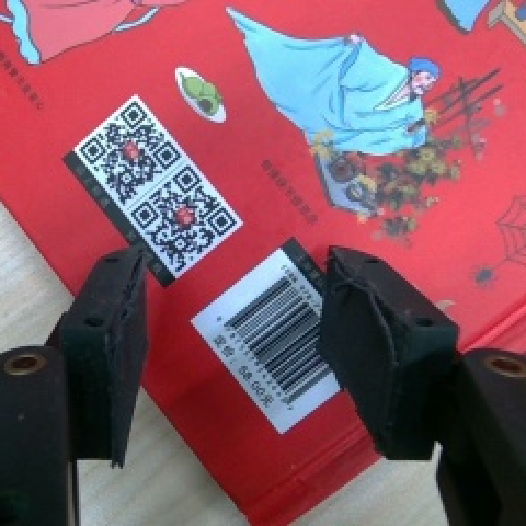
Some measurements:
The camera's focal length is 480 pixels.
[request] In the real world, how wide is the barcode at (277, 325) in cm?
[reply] 2.1
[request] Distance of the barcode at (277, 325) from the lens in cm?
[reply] 9.6
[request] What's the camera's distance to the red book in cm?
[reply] 9.8
